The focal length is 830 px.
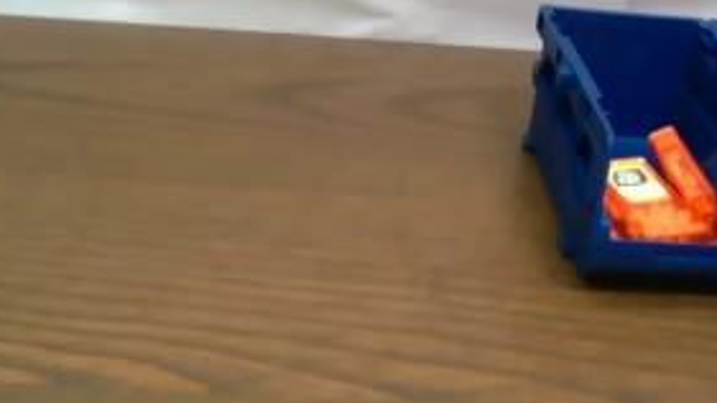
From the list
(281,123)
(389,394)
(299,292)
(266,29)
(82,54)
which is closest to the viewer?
(389,394)

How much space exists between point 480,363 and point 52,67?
1.172 ft

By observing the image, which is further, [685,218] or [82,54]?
[82,54]

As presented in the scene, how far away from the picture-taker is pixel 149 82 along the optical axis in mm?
538

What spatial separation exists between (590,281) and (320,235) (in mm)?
134

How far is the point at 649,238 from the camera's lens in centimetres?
39.5

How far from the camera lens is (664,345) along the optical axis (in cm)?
36.7

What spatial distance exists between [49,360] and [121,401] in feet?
0.126

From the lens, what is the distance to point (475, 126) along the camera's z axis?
524 millimetres

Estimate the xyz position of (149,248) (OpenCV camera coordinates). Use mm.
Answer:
(-100, 22, 398)

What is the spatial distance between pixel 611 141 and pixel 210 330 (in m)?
0.196

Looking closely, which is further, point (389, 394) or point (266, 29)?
point (266, 29)

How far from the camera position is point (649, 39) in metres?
0.482

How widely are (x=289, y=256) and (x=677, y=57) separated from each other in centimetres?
26.3

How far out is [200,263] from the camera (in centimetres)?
39.1

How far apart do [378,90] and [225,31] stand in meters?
0.139

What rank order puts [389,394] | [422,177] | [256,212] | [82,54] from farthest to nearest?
[82,54]
[422,177]
[256,212]
[389,394]

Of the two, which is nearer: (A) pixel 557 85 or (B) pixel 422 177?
(A) pixel 557 85

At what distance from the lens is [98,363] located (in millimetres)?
334

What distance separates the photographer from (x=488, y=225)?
433mm

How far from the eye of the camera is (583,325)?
37.5cm

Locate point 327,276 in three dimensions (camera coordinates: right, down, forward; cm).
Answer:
(-1.4, 3.5, 38.9)

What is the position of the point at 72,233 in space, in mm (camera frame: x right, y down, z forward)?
(-139, 15, 403)
